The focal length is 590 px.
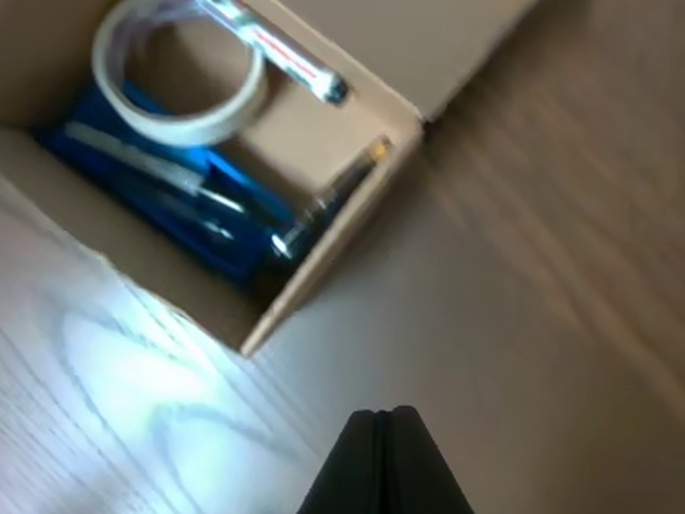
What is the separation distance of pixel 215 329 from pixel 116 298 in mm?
134

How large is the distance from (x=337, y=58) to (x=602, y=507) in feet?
1.01

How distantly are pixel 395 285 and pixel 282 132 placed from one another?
0.12 meters

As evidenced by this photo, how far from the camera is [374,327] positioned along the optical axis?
1.191ft

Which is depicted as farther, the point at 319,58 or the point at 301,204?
the point at 301,204

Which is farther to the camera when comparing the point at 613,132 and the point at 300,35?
the point at 613,132

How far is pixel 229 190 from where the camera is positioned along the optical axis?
1.112ft

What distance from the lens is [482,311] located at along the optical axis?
353 millimetres

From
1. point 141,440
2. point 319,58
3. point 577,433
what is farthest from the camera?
point 141,440

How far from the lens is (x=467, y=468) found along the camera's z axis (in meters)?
0.36

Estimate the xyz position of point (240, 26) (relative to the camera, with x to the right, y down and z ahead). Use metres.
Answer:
(-0.054, -0.124, 0.314)

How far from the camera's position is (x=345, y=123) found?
1.147ft

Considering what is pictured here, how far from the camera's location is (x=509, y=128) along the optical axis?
0.34 metres

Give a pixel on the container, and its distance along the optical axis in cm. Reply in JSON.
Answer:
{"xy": [285, 141], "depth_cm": 35.5}

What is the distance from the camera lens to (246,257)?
1.130 ft

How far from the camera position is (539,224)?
1.123 ft

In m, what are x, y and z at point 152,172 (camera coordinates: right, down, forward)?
(-0.106, -0.048, 0.335)

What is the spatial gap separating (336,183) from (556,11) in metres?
0.16
